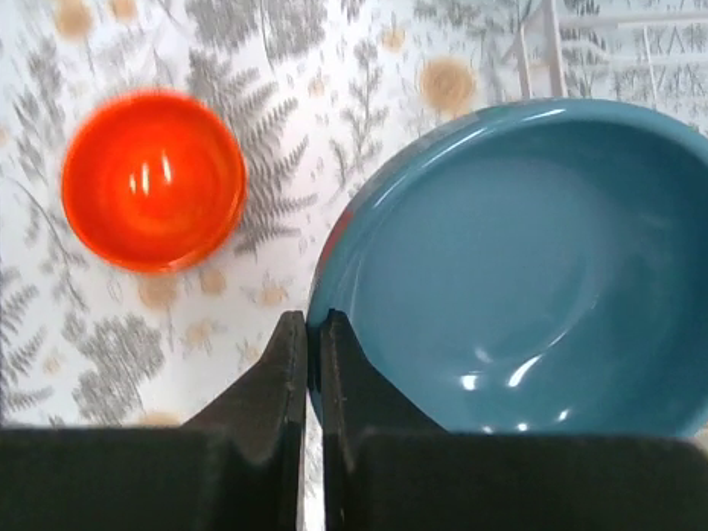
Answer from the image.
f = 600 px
Checking the surface at column 262, row 63 against the surface at column 681, row 333, the farther from the camera turns out to be the surface at column 262, row 63.
Of the surface at column 102, row 99 and the surface at column 506, row 350, the one sitting further away is the surface at column 102, row 99.
Looking through the camera, the blue bowl at pixel column 551, row 273 is about 7.1 in away.
The depth of the surface at column 3, row 145 is 16.6 in.
The segment joining the surface at column 506, row 350 and the blue bowl at pixel column 551, row 273 has a length of 1.1 in.
From where the picture was taken, the surface at column 90, row 298 is about 16.3 in away.
By my estimate, the surface at column 206, row 400 is 16.2 in from the camera.
